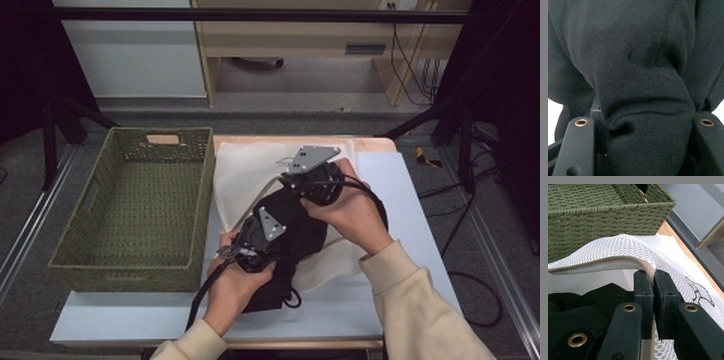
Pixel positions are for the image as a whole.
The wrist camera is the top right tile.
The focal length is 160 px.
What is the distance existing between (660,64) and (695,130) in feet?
0.11

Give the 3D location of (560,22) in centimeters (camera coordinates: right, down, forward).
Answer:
(-4.2, -3.7, 8.5)

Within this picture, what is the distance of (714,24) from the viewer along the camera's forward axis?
91mm

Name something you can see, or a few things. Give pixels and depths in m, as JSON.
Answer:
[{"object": "black garment", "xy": [639, 73], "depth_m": 0.071}]

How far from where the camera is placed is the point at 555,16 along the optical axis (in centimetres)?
8.5

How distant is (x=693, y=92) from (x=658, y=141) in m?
0.04

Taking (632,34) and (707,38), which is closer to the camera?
(632,34)

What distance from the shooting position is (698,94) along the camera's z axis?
99 mm

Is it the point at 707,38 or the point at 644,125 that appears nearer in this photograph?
the point at 644,125

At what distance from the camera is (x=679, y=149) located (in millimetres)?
69

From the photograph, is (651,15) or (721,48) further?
(721,48)

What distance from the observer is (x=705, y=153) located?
0.06 m

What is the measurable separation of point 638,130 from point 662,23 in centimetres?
4.6

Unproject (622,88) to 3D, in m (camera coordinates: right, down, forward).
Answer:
(-0.006, 0.000, 0.071)

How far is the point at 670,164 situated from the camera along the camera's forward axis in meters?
0.07

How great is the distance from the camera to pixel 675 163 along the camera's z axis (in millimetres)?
67

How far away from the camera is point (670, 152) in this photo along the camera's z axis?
0.07m
